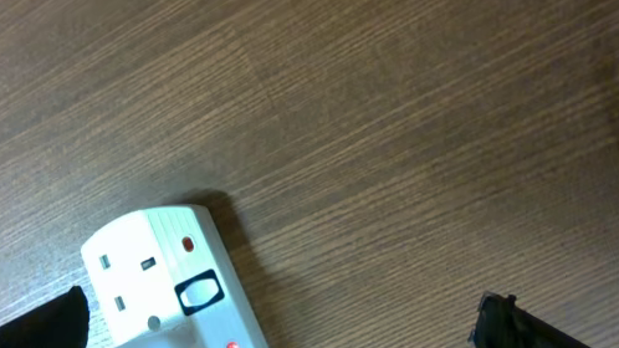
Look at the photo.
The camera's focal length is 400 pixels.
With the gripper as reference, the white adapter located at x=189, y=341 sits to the left.
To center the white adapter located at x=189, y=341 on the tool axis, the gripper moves 0.040 metres to the left and 0.066 metres down.
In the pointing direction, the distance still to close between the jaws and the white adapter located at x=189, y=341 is 0.051 metres.
